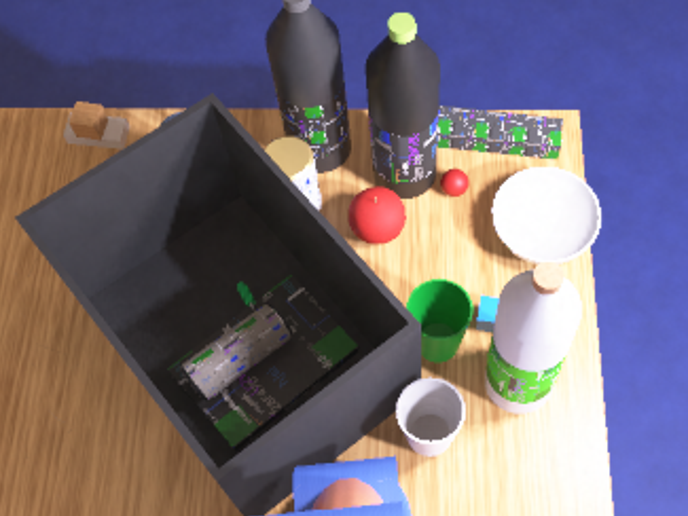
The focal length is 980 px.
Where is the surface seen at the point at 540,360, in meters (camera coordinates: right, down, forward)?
(0.211, 0.110, 1.036)

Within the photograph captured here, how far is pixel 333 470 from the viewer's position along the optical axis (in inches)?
41.24

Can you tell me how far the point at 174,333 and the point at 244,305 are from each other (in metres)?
0.094

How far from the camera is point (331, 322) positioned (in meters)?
1.254

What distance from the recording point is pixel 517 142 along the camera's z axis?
52.82 inches

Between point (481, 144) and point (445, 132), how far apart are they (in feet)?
0.178

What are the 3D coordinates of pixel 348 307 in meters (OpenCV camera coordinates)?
(0.006, 0.062, 1.235)

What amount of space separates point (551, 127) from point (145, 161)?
54.5cm

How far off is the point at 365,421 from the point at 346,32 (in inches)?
51.06

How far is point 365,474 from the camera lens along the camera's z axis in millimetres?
1037

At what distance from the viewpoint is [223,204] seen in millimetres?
1353

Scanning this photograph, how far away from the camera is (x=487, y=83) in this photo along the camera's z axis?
2169 millimetres

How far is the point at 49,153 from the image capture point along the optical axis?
55.89 inches

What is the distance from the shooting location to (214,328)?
50.44 inches

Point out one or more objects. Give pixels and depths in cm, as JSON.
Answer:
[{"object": "can", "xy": [236, 352], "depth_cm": 119.0}, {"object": "bottle", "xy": [403, 108], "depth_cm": 116.2}, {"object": "cup", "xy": [441, 316], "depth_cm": 124.5}]
